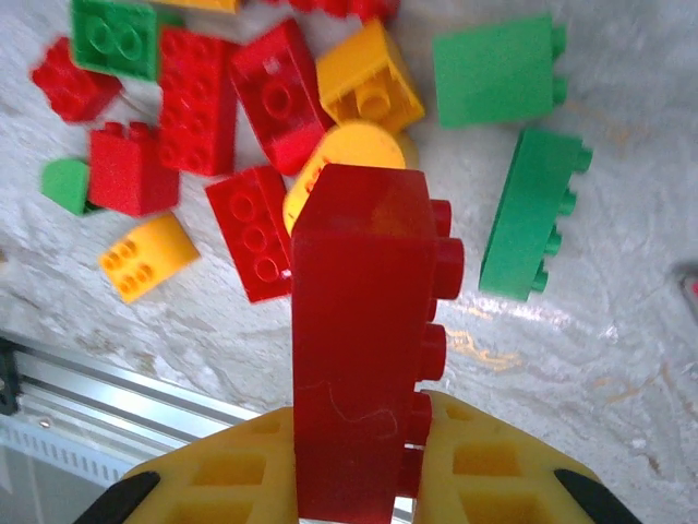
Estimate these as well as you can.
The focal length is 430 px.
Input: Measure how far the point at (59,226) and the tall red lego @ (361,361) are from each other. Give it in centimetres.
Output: Around 29.2 centimeters.
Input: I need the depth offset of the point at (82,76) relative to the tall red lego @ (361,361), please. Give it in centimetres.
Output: Around 14.9 centimeters.
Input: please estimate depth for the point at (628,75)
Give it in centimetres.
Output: Around 15.8 centimeters.
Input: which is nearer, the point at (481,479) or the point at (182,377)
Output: The point at (481,479).
